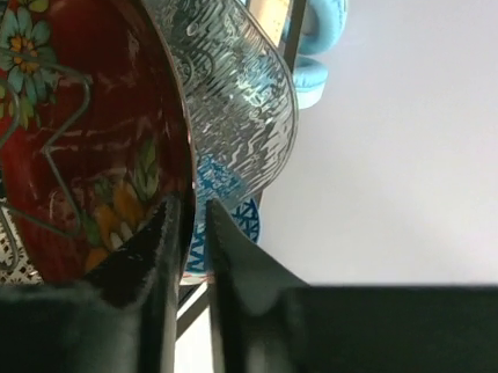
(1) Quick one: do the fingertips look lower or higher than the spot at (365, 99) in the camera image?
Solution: lower
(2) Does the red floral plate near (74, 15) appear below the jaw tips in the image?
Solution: no
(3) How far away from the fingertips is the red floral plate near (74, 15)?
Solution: 8.8 cm
